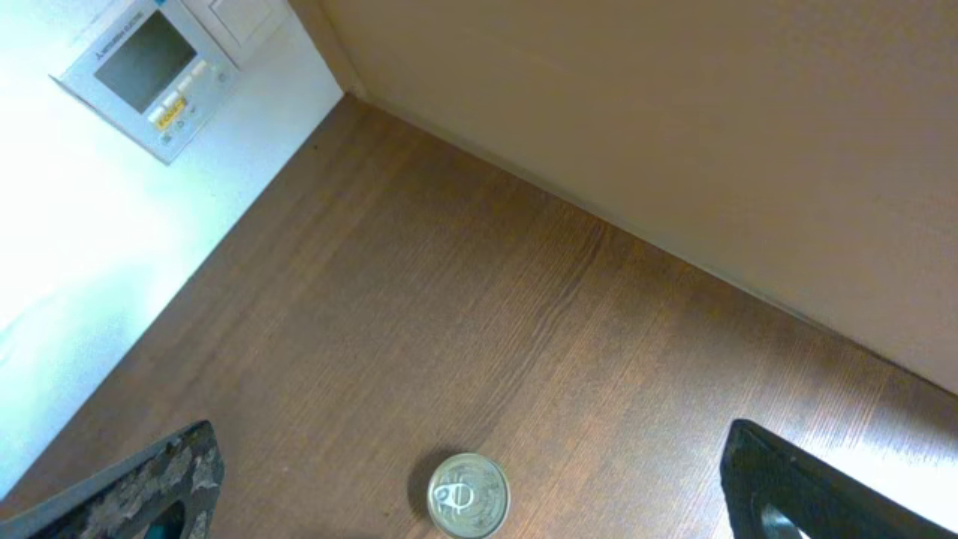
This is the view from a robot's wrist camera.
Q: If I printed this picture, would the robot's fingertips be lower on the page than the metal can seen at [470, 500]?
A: No.
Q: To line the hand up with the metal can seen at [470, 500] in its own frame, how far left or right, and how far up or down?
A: 0.2 inches to the left and 12.0 inches down.
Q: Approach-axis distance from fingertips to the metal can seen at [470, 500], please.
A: Approximately 9.5 inches.
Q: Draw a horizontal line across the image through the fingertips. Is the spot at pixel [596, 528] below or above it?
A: Below.
